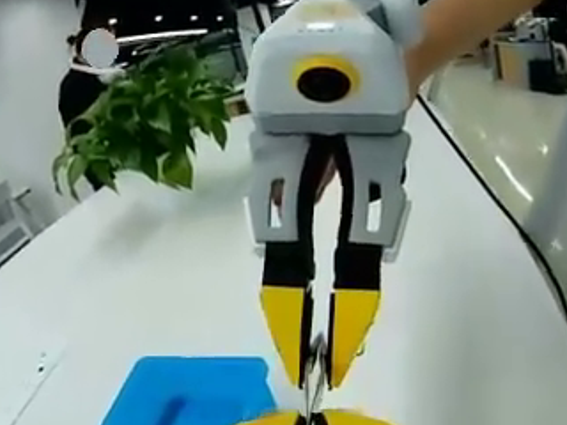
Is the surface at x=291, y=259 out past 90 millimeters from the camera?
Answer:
yes
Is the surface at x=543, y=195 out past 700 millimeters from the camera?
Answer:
no
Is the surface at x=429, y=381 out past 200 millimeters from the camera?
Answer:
yes
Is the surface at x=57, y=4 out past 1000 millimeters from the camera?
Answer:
yes
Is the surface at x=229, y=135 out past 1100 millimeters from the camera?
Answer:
yes
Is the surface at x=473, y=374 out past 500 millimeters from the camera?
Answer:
no
